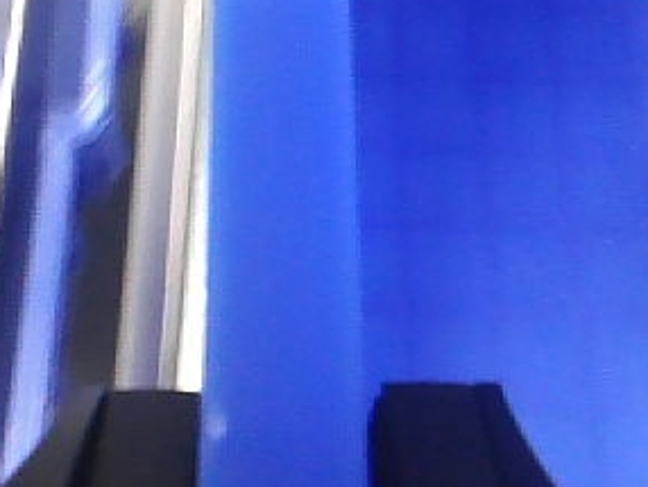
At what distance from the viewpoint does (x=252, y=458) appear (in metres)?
0.091

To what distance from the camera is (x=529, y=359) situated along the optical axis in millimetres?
267

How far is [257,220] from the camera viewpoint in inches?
4.06

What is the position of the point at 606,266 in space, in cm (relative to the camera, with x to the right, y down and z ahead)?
(6.7, 0.5, 27.8)

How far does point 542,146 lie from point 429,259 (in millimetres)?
42

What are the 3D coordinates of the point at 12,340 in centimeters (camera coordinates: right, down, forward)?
(-7.6, 2.4, 27.3)

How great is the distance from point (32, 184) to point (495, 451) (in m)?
0.213

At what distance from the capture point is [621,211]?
28.4 centimetres

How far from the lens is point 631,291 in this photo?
0.906 feet

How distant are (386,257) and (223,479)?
20.0 cm

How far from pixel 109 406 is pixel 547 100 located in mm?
214

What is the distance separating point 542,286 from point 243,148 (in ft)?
0.589

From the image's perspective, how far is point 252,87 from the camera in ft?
0.358

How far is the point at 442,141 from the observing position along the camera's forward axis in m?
0.293

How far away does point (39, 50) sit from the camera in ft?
0.981

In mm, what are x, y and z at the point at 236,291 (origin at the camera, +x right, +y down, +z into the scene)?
(-8, 4, 99)

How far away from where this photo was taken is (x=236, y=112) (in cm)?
10.8
